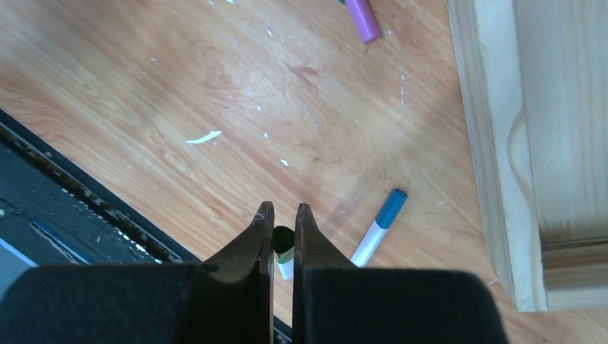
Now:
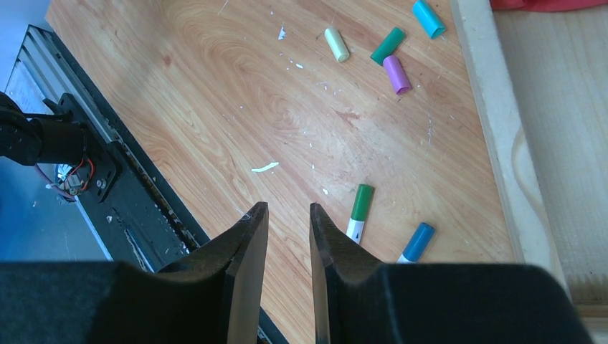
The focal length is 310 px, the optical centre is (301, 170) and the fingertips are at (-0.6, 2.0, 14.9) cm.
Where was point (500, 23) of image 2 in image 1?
out of view
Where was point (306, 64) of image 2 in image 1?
out of view
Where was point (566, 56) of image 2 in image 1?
[560, 5]
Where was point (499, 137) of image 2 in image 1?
[498, 118]
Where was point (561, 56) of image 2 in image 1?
[555, 5]
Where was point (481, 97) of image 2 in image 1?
[482, 70]
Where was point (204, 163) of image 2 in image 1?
[119, 136]
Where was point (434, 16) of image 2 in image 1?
out of view
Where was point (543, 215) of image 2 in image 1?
[530, 197]
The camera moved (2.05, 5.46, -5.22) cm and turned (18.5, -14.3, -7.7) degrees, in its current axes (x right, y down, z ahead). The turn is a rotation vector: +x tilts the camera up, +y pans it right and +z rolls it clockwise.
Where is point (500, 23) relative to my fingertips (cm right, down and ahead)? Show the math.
Same point in image 1: out of view, so can't triangulate
Depth by eye ≈ 21.7 cm
Right of the camera ≈ 14.2 cm
Down from the camera ≈ -10.4 cm
From the fingertips = (right, down, depth) − fingertips = (14.2, -10.4, 21.7) − (-0.6, 2.0, 14.9) = (14.8, -12.4, 6.8) cm
Between the fingers? no
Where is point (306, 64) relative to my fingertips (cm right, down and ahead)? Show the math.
Same point in image 1: out of view, so can't triangulate
Depth by eye ≈ 29.8 cm
Right of the camera = (x − centre x) × depth / focal length = (306 − 301) × 29.8 / 310 = 0.5 cm
Down from the camera = (y − centre y) × depth / focal length = (64 − 170) × 29.8 / 310 = -10.2 cm
From the fingertips = (right, down, depth) − fingertips = (0.5, -10.2, 29.8) − (-0.6, 2.0, 14.9) = (1.1, -12.2, 14.9) cm
Between the fingers? no
